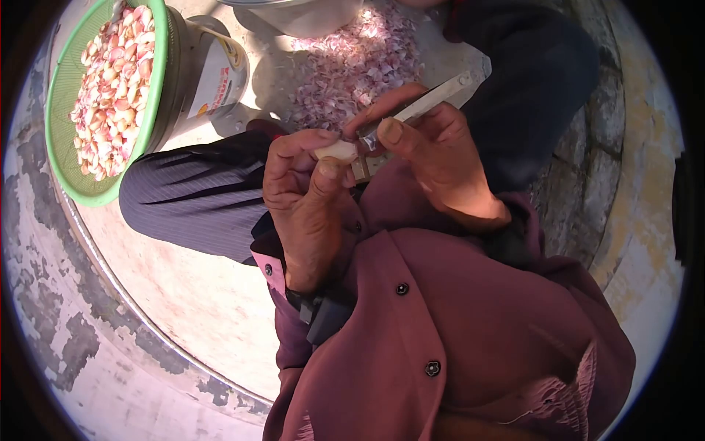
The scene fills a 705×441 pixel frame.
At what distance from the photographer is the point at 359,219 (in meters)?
0.279

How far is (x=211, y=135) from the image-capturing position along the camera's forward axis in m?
0.586

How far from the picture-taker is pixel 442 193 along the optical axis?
16.6 cm

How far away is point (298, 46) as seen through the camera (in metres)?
0.474

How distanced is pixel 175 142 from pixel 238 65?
1.199 feet

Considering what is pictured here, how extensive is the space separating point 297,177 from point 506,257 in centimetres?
23.7

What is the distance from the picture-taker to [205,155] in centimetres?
25.7

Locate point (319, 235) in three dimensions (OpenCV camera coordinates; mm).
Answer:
(-22, 21, 182)

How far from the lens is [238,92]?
48.9cm

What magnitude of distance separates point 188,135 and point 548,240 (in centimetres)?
195.4

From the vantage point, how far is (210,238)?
23.7cm

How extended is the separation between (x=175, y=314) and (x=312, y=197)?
1.621 metres

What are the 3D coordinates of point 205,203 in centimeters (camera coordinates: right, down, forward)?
(-16.2, -0.8, 22.3)

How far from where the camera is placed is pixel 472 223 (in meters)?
0.192

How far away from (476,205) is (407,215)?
0.326 feet

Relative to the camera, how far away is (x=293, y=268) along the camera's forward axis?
206 mm

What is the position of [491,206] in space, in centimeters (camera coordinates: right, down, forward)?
(13.2, -0.3, 17.6)
